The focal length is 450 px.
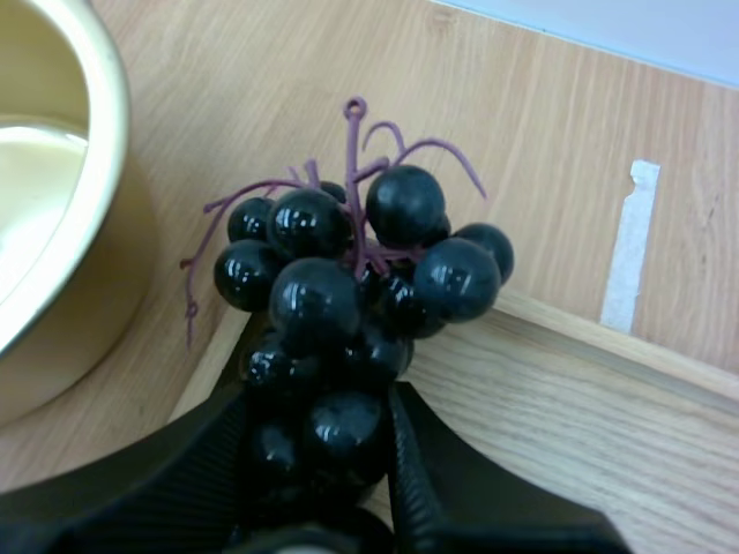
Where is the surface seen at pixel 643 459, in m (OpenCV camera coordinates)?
(0.090, 0.059, 0.147)

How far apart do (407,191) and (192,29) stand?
17.6 centimetres

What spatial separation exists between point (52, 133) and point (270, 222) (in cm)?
14.5

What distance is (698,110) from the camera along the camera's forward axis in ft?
0.68

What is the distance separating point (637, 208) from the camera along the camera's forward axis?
18.8cm

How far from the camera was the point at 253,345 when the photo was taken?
11.2 centimetres

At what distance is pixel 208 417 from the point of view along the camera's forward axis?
0.09 m

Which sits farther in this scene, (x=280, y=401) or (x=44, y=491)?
(x=280, y=401)

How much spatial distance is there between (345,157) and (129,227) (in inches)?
3.50

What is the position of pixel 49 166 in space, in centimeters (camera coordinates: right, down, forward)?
(-13.4, -4.8, 18.3)

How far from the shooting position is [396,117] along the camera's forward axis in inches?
7.86

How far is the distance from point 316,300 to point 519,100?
161 millimetres

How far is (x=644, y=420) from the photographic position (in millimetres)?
151

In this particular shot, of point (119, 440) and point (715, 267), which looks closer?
point (119, 440)

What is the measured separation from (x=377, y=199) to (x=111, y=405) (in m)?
0.12

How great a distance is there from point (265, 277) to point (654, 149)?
18.5 centimetres

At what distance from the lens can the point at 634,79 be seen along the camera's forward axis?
211mm

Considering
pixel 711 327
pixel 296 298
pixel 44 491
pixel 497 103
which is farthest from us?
pixel 497 103

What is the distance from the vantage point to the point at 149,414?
0.509 ft

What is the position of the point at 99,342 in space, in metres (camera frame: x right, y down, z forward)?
(-0.092, 0.020, 0.149)

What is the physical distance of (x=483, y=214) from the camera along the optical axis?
0.607ft

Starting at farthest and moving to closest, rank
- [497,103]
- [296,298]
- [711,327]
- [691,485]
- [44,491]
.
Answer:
[497,103], [711,327], [691,485], [296,298], [44,491]

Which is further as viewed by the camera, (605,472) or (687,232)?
(687,232)
